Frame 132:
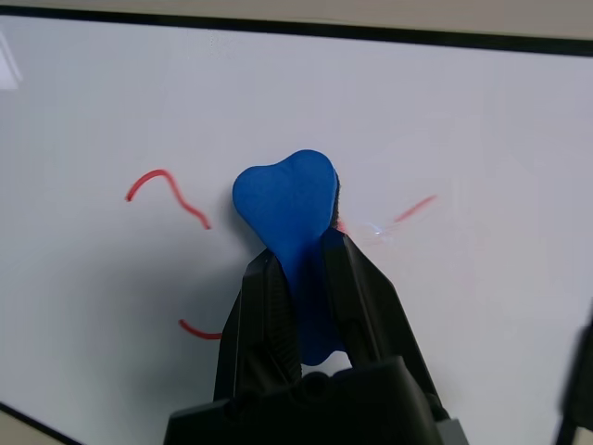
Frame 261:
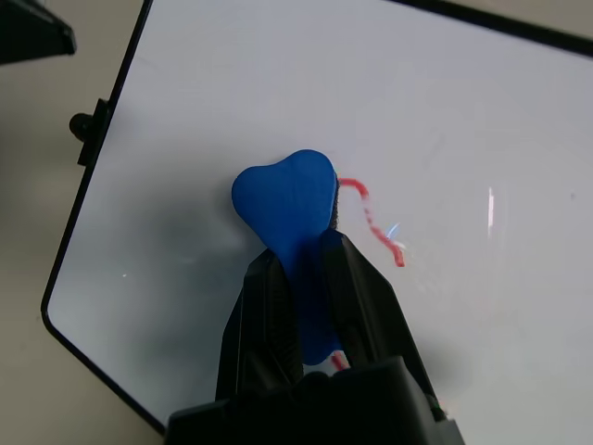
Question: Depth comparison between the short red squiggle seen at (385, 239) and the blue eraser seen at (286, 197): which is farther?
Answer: The short red squiggle.

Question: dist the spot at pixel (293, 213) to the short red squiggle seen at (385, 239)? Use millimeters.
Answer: 49 mm.

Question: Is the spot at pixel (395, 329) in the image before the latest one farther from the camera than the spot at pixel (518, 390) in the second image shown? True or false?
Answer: False.

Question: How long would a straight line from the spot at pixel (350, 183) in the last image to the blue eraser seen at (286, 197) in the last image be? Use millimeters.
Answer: 43 mm.

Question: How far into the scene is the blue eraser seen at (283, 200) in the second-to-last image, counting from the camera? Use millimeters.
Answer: 126 mm.

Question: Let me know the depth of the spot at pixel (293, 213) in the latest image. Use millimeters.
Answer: 127 mm.

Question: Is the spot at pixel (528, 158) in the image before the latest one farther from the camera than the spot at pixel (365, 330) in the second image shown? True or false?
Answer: True.

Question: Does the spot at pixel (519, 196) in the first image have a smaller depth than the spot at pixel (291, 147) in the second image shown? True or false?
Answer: True.

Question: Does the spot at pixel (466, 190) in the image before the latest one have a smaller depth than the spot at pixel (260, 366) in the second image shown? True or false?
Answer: False.

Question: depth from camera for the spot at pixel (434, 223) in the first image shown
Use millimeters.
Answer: 142 mm.

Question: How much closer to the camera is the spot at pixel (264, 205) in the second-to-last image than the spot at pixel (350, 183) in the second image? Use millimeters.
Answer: 34 mm.

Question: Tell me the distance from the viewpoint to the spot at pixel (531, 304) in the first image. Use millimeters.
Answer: 133 mm.

